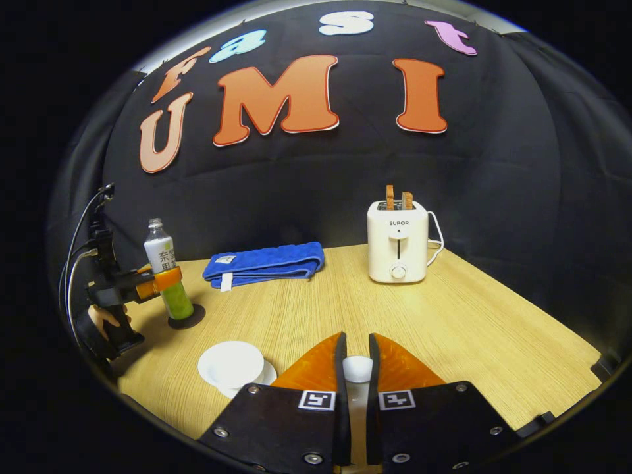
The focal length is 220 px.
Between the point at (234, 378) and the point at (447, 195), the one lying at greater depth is the point at (447, 195).
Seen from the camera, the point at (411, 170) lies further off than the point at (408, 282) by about 15.6 centimeters.
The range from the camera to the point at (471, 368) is 15.4 centimeters.
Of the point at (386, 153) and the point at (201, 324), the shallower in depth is the point at (201, 324).
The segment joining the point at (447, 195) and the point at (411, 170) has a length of 16.6 centimeters.
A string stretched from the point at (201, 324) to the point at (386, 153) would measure 68.6 centimeters.
